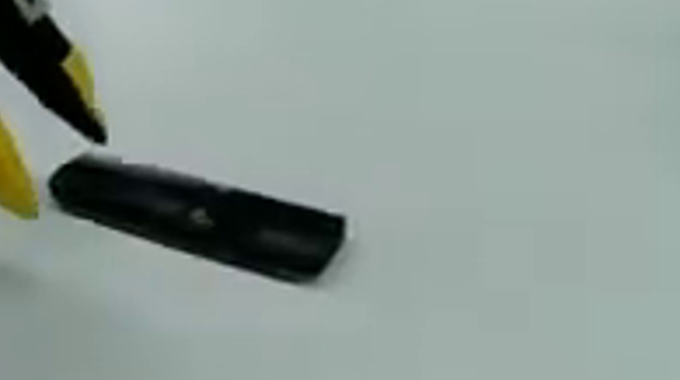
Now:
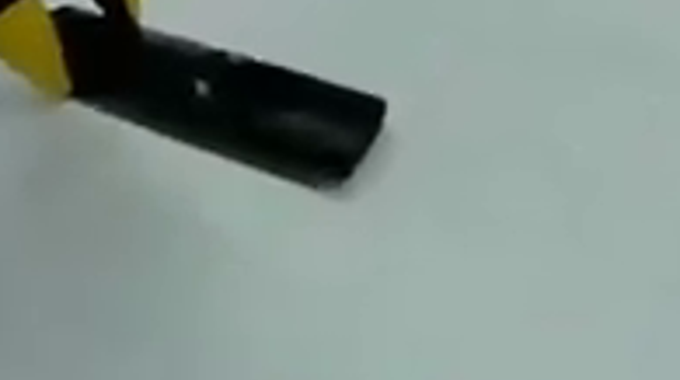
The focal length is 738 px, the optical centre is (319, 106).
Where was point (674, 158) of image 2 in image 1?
[575, 313]
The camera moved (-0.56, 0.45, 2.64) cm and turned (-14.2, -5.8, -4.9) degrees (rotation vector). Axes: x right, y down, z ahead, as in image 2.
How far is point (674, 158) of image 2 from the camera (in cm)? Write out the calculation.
Match in image 1: (575, 313)
Lens distortion: too large to triangulate
Estimated depth ≈ 24.7 cm
